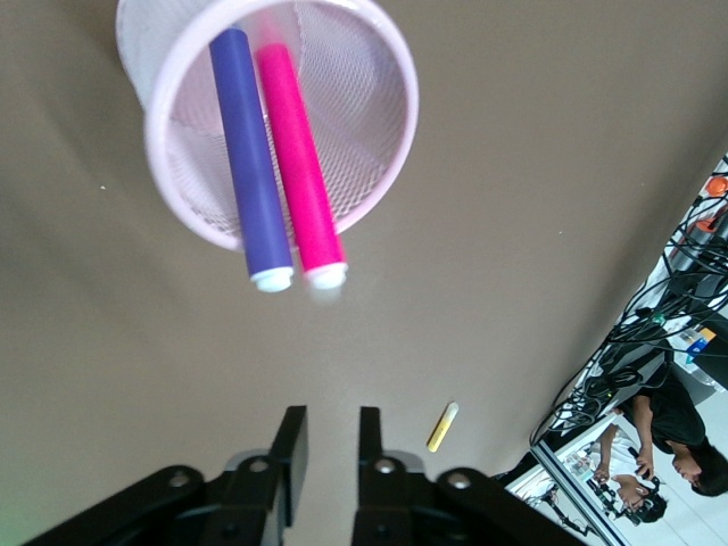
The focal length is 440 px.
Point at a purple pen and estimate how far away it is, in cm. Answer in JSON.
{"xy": [249, 171], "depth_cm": 14.8}
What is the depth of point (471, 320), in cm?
52.6
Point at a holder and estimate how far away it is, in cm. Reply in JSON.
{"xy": [370, 85], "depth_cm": 16.8}
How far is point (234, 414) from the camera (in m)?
0.399
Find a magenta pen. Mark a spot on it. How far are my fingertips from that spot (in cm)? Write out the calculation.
Where the fingertips would meet: pixel (337, 435), depth: about 16.4 cm
Magenta pen: pixel (298, 171), depth: about 14.9 cm
Ahead = object depth - fingertip depth = 14.9 - 16.4 = -1.5 cm
Right of the fingertips: about -1.2 cm
Down from the fingertips: about -9.5 cm
Distance = sqrt(ahead^2 + right^2 + down^2) = sqrt((-1.5)^2 + (-1.2)^2 + (-9.5)^2) = 9.7 cm
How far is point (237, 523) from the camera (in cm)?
9.0
